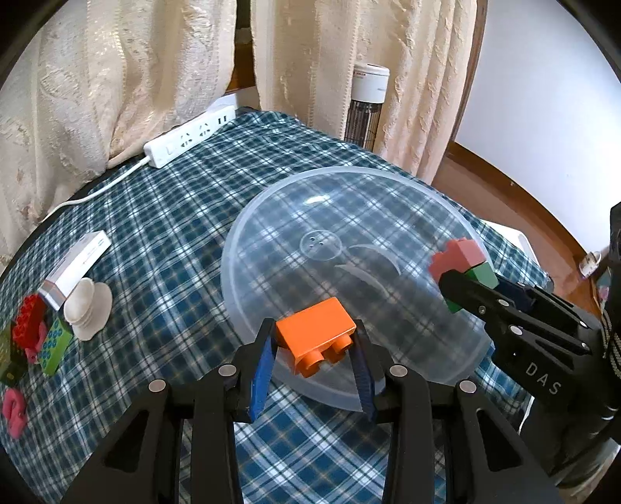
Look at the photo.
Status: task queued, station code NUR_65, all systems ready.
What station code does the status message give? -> The station code is NUR_65.
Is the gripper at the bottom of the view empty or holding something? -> Holding something
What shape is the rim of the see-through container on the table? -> Round
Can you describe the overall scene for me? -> A table with a checked cloth stands in front of pale patterned curtains, with small colourful toys scattered on its left side. A black gripper in the foreground holds a toy piece over a large container, while another gripper reaches in from the right with more pieces. Some wooden flooring and a white wall are visible at the upper right.
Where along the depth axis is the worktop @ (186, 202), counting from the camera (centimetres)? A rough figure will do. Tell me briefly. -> In camera coordinates, the worktop @ (186, 202) has a depth of 25 centimeters.
